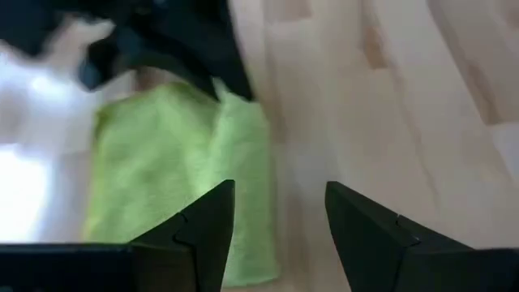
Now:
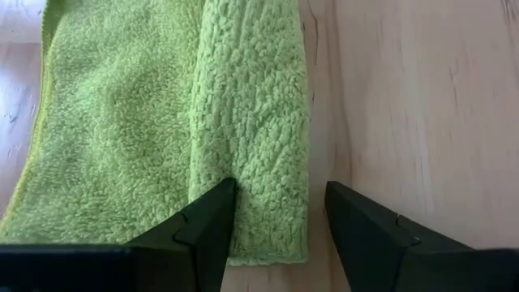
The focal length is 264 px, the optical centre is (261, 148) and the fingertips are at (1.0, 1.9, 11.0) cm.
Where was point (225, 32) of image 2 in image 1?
[226, 147]
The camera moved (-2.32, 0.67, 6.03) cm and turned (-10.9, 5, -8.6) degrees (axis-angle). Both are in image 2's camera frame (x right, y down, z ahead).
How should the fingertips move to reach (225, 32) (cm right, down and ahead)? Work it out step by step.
In image 1: (226, 147)
Lens distortion: small
Without the rotation = (226, 147) rotated by (10.9, -5, 8.6) degrees = (206, 89)
Disparity in y = 89 − 32 = 57 px
Pixels from centre = 89 − 148 = -59 px
Depth = (focal length × move down − pixels from centre × move ahead) ÷ disparity = (264 × 0.67 − (-59) × 6.03) ÷ 57 = (176.88 − (-355.77)) ÷ 57 = 532.65 ÷ 57 = 9.3 cm
Right of the camera = (x − centre x) × depth ÷ focal length = (225 − 261) × 9.3 ÷ 264 = -1.3 cm
Down from the camera = (y − centre y) × depth ÷ focal length = (32 − 148) × 9.3 ÷ 264 = -4.1 cm
From the fingertips = (right, down, depth) − fingertips = (-1.3, -4.1, 9.3) − (1.0, 1.9, 11.0) = (-2.3, -6.0, -1.7) cm
Between the fingers? no
